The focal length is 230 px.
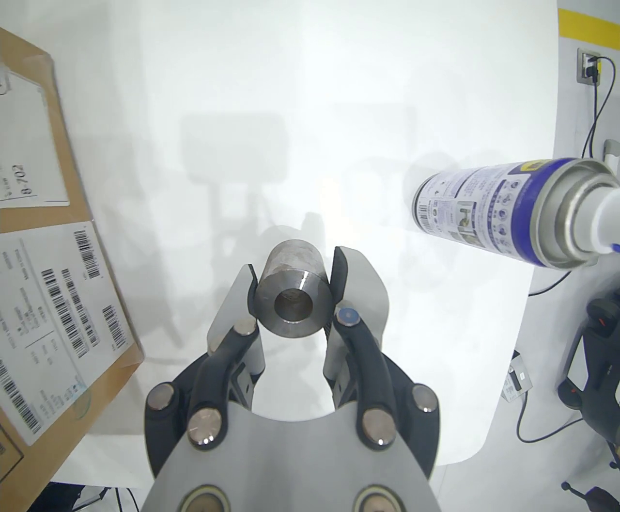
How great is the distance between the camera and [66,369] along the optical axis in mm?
128

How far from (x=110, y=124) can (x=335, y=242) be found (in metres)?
0.171

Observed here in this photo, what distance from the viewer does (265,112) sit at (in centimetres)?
14.6

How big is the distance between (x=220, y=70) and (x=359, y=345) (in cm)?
17.2

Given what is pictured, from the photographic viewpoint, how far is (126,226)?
0.164m

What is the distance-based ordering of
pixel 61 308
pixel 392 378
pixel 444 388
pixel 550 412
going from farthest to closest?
pixel 550 412, pixel 444 388, pixel 61 308, pixel 392 378

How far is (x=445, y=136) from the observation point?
0.154m

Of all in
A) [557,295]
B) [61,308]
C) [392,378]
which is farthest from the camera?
[557,295]

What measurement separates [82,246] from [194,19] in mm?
162

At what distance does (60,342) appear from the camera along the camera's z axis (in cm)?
12.8

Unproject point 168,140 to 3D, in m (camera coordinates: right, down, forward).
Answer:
(-0.089, -0.075, 0.149)

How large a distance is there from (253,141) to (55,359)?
0.172 meters

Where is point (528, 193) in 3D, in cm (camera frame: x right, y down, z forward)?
(8.6, -2.4, 8.3)

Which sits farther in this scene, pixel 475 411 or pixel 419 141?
pixel 475 411

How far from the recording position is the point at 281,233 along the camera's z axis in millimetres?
170

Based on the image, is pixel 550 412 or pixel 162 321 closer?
pixel 162 321

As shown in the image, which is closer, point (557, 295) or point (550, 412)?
point (557, 295)

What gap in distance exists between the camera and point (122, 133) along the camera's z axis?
14.6cm

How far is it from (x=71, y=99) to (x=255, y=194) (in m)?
0.136

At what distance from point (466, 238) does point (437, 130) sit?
82 millimetres

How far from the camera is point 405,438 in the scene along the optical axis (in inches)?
2.41

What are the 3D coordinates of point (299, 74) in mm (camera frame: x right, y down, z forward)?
(-3, -114, 141)

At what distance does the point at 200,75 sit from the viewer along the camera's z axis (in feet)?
0.454
